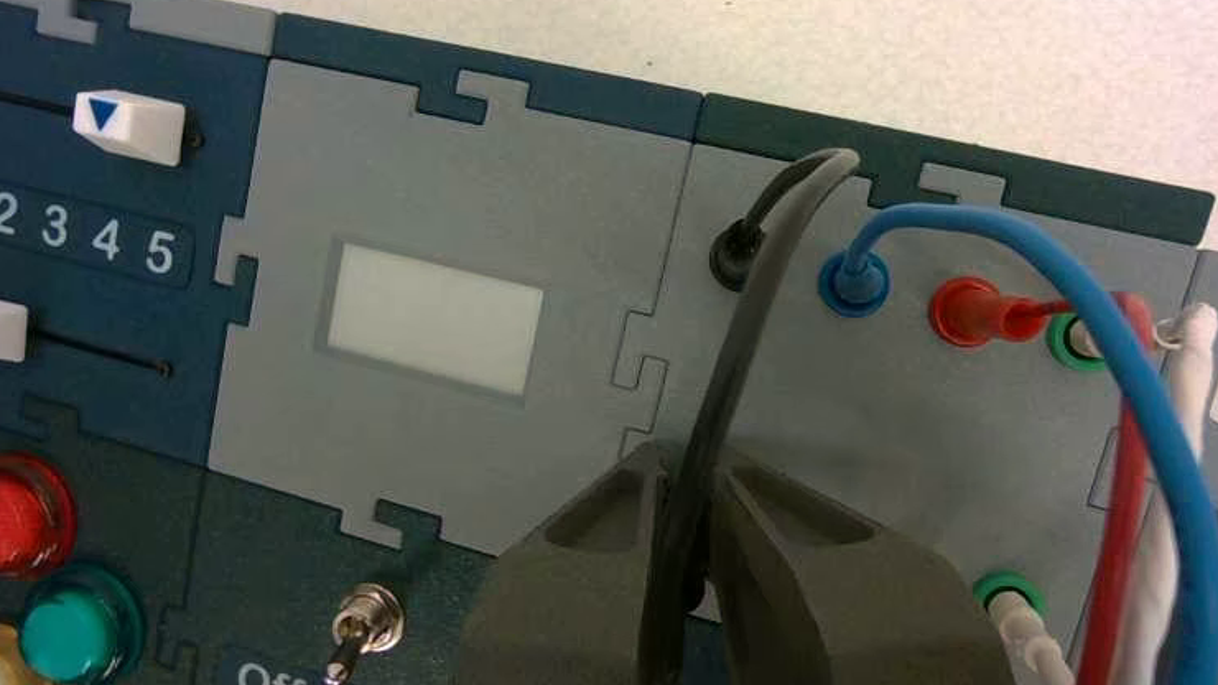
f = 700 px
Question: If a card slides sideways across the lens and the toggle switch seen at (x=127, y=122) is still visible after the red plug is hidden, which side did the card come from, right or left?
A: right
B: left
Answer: A: right

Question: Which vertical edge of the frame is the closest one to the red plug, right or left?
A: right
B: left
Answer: A: right

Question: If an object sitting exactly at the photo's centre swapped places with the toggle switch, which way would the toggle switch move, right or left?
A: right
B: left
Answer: A: right

